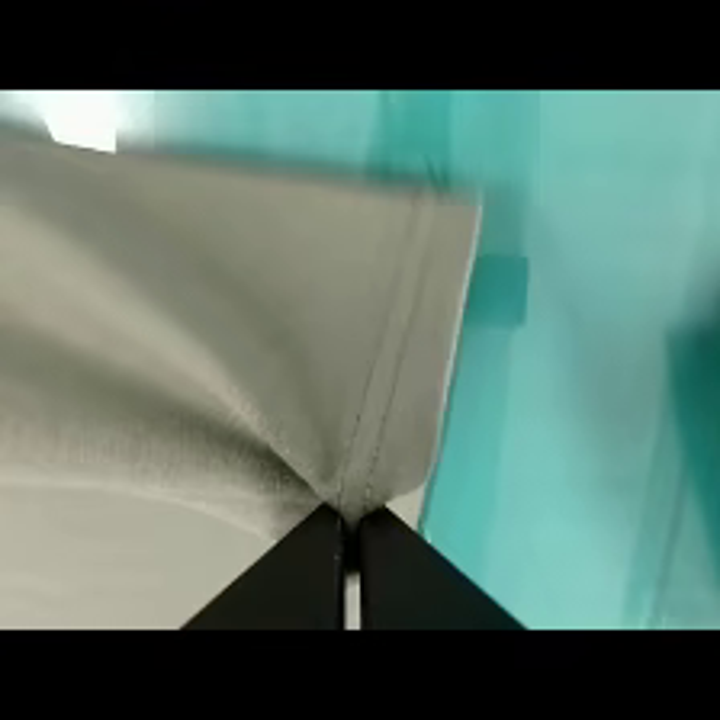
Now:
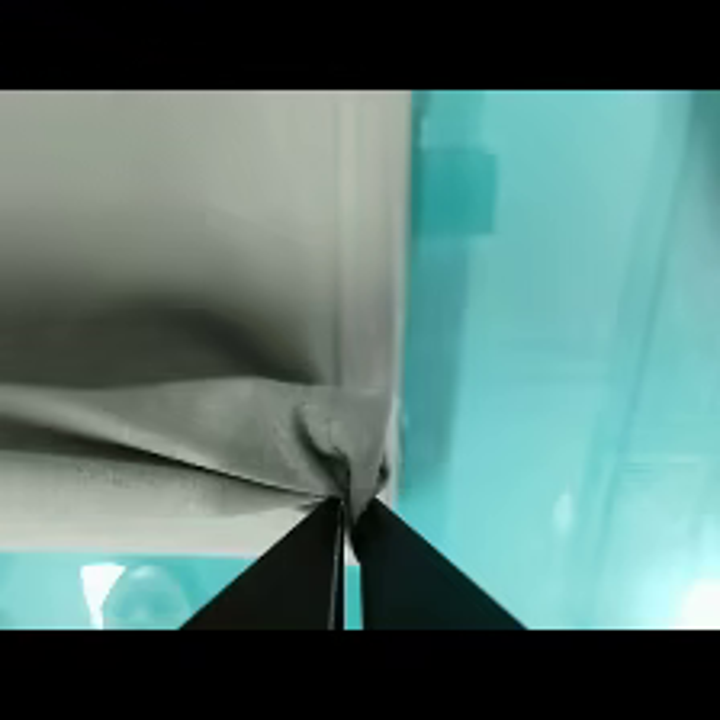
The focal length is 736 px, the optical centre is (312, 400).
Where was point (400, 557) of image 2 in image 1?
on the gripper
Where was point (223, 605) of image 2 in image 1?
on the gripper
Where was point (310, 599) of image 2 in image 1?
on the gripper
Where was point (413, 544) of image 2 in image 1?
on the gripper
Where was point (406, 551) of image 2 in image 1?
on the gripper
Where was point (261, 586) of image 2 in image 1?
on the gripper
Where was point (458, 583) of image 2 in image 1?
on the gripper
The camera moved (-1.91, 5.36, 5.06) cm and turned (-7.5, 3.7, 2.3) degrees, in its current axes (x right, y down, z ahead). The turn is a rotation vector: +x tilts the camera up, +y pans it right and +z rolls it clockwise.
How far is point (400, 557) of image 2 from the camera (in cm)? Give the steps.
In image 1: it moves with the camera, so can't triangulate
Depth ~ 13.0 cm
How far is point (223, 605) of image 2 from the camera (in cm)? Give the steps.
In image 1: it moves with the camera, so can't triangulate
Depth ~ 11.1 cm
